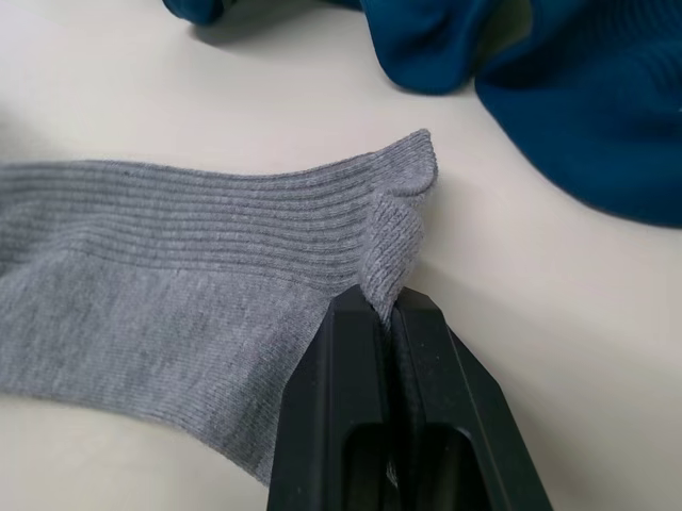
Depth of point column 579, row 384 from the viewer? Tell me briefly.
Point column 579, row 384 sits about 9.5 cm away.
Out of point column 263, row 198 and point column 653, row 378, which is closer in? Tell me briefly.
Going with point column 653, row 378.
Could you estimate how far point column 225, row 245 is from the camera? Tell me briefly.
I'd estimate 11.6 cm.
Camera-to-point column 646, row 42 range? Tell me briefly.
About 13.0 cm from the camera.
